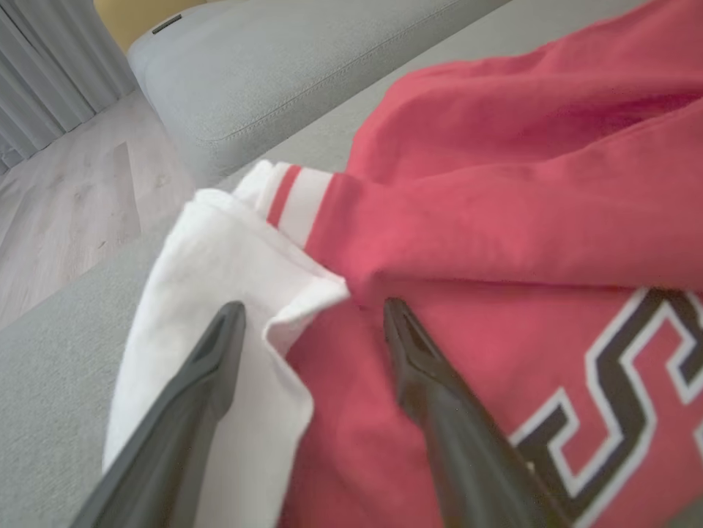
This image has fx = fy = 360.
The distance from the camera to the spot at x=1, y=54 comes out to 92.4 in.
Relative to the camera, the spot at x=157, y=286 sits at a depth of 3.7 in.
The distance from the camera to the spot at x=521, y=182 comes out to 4.1 in.
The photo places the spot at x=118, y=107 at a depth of 105.1 in.
